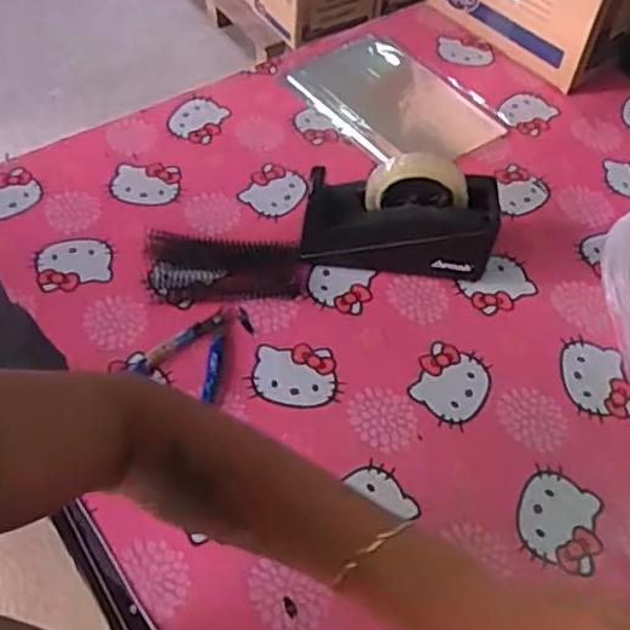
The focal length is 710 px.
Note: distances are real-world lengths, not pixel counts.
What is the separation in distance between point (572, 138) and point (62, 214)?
2.199 ft

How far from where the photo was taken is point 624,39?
101.5cm

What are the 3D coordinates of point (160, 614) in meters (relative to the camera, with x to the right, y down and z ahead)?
(-0.126, 0.243, 0.580)

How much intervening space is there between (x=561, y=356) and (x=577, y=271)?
12.5cm

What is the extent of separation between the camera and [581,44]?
0.965 m

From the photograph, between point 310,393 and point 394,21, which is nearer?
point 310,393

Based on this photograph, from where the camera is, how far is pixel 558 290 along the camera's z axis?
79.0 centimetres

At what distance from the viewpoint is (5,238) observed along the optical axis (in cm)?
80.7

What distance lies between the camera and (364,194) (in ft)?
2.466

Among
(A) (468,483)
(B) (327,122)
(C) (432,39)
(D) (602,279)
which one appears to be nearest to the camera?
(A) (468,483)

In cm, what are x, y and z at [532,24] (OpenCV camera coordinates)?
(31.2, -41.6, 100.5)

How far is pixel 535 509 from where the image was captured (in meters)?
0.642

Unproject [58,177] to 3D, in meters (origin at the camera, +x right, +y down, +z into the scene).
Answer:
(-0.317, -0.170, 0.865)

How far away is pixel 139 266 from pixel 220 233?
101 millimetres

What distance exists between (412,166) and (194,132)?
353mm

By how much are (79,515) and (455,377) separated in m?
0.377

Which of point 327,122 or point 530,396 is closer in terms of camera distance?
point 530,396

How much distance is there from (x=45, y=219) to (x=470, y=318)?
503mm

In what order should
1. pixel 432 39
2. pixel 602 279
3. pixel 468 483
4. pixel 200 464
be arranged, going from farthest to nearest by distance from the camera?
pixel 432 39
pixel 602 279
pixel 468 483
pixel 200 464

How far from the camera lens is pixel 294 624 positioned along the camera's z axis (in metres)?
0.578

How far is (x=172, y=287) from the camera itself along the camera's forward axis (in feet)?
2.517

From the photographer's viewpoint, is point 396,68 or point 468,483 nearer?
point 468,483

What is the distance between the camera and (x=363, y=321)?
0.762 metres
